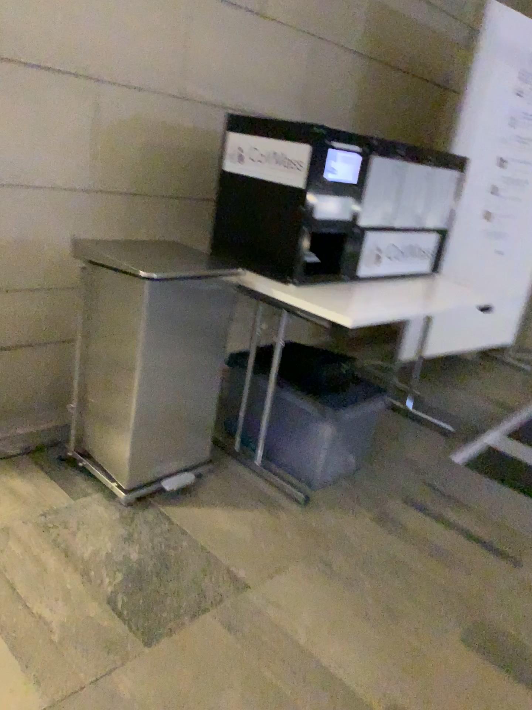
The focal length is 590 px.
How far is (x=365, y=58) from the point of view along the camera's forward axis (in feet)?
9.90

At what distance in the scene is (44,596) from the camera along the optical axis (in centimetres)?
147

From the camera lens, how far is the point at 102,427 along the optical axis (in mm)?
1959

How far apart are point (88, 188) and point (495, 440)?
83.6 inches

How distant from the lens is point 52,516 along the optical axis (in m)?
1.77

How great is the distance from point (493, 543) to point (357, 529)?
1.57ft

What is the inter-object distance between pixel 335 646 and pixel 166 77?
205 centimetres

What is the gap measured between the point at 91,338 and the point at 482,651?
1.51 meters

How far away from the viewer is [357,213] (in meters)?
2.03

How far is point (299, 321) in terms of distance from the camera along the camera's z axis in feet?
11.4

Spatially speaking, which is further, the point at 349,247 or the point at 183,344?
the point at 349,247

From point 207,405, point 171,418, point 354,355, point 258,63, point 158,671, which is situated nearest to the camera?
point 158,671

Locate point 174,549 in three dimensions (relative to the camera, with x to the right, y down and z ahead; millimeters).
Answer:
(-267, 595, 1729)

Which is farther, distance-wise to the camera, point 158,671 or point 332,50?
point 332,50

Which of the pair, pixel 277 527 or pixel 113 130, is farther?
pixel 113 130

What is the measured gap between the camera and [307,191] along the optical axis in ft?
6.22

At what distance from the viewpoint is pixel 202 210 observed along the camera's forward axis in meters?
2.65

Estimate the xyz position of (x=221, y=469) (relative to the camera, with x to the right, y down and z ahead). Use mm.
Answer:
(-164, 460, 2225)

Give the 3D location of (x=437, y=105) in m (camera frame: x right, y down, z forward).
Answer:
(1.06, -1.49, 3.62)

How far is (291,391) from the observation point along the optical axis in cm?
222

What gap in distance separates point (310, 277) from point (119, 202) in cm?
85

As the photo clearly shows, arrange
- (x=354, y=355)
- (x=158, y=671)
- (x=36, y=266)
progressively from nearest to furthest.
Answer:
(x=158, y=671)
(x=36, y=266)
(x=354, y=355)

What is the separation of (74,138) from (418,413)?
6.76ft
